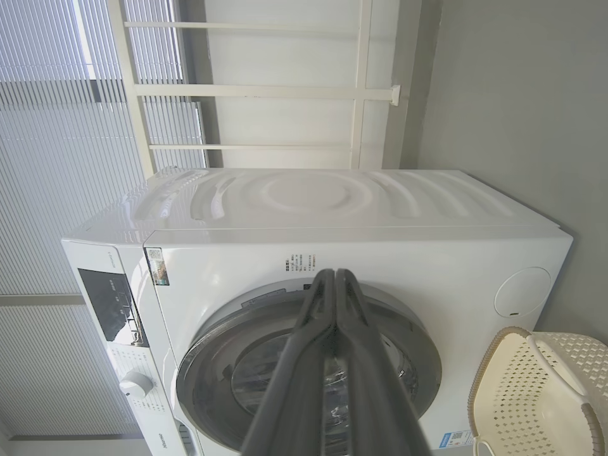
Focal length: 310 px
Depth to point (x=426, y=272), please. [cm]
roughly 46.0 cm

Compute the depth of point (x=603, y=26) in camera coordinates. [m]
roughly 0.399 m

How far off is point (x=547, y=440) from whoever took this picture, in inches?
roughly 20.0 in

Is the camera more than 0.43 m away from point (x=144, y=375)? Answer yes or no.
yes

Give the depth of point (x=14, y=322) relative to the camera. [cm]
roughly 151.8 cm

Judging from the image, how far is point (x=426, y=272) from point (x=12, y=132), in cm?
roughly 147.6 cm

